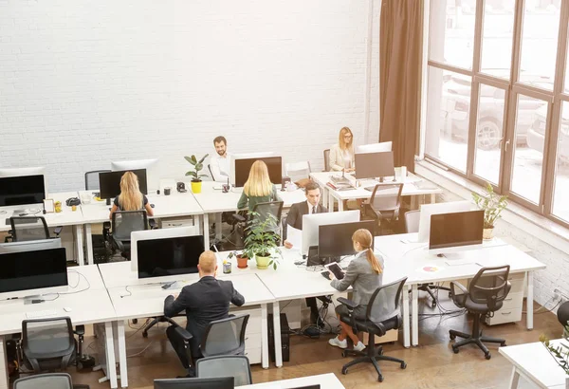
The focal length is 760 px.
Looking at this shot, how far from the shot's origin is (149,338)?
745 centimetres

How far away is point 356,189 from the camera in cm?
986

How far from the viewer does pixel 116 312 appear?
252 inches

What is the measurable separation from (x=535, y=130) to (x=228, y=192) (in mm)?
3777

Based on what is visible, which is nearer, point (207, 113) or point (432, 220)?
point (432, 220)

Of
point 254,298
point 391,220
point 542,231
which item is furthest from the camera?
point 391,220

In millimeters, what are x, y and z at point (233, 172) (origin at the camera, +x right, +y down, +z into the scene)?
(-631, -277, 9500)

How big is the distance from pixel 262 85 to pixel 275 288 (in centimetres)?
477

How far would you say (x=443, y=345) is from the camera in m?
7.32

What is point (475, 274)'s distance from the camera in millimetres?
7082

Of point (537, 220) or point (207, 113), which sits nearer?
point (537, 220)

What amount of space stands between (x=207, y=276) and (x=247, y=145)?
5.11 m

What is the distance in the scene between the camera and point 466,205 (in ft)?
25.5

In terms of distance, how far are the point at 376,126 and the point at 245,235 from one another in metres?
3.34

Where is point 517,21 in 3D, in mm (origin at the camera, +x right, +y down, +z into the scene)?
(2624, -1951, 8609)

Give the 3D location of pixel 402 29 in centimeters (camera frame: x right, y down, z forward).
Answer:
(166, -231, 1073)

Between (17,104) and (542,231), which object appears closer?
(542,231)

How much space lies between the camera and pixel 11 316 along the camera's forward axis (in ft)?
20.7

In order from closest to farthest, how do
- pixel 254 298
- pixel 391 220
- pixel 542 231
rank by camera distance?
pixel 254 298 → pixel 542 231 → pixel 391 220

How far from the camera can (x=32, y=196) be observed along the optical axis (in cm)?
887

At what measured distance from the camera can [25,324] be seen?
590cm

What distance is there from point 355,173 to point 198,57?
2.75m

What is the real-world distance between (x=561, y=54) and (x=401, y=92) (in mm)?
3273
